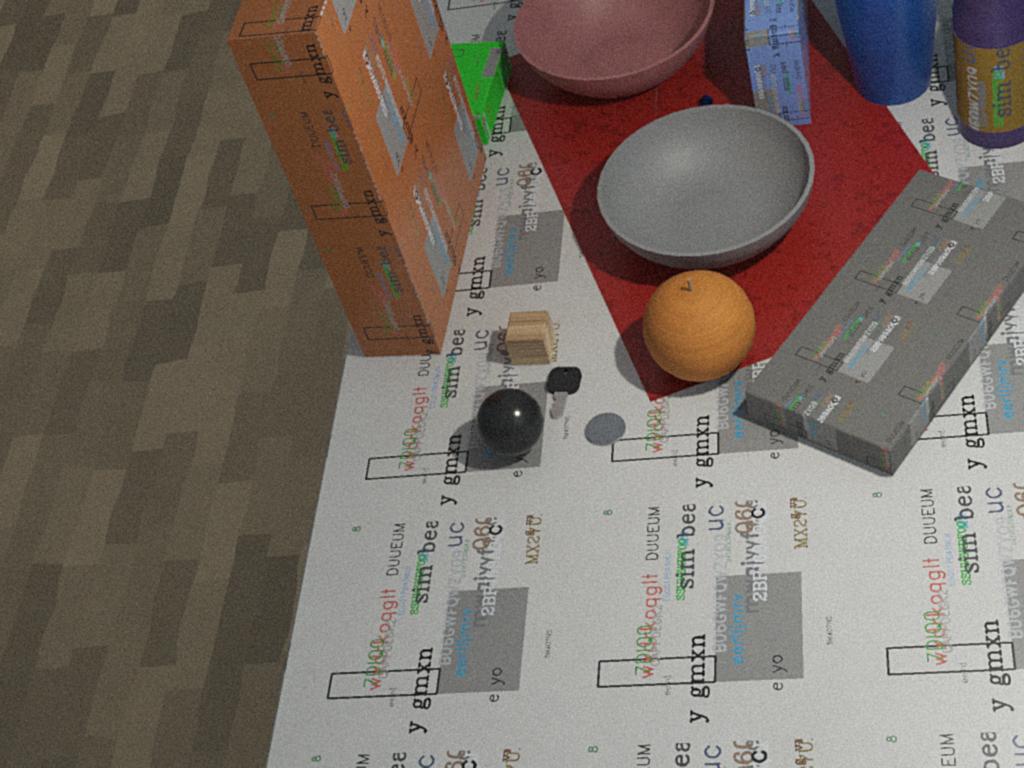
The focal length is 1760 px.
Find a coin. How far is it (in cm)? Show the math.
Pixel: (605, 429)
Edges: (585, 429), (625, 429)
Span in the image = 625 - 585 = 40 px
Real span ≈ 2.5 cm
Distance from the camera = focal length · real span / span in the image = 1760 · 2.5 / 40 = 110.0 cm
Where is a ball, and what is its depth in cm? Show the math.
Pixel: (509, 422)
Edges: (476, 422), (543, 422)
Span in the image = 543 - 476 = 67 px
Real span ≈ 4.2 cm
Distance from the camera = focal length · real span / span in the image = 1760 · 4.2 / 67 = 110.3 cm
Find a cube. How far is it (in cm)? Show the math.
Pixel: (530, 337)
Edges: (530, 311), (530, 364)
Span in the image = 364 - 311 = 53 px
Real span ≈ 3.5 cm
Distance from the camera = focal length · real span / span in the image = 1760 · 3.5 / 53 = 116.2 cm
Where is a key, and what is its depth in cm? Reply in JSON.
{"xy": [563, 386], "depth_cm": 113.6}
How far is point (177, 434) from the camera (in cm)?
244.6
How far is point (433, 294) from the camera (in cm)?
117.1
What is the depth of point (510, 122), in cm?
132.5
